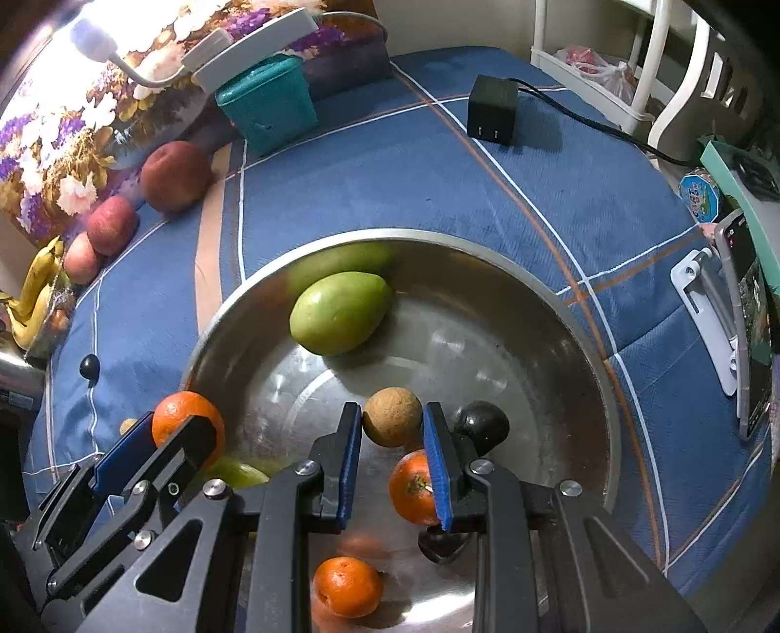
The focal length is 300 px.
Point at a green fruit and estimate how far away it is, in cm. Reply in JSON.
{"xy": [337, 313], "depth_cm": 13.9}
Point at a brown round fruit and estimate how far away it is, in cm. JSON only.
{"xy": [394, 409], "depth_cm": 11.8}
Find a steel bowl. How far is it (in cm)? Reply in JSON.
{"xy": [472, 328], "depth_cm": 15.6}
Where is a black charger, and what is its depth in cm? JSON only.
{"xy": [494, 97], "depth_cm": 16.7}
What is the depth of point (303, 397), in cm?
16.4
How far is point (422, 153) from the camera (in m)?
0.20
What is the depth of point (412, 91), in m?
0.24
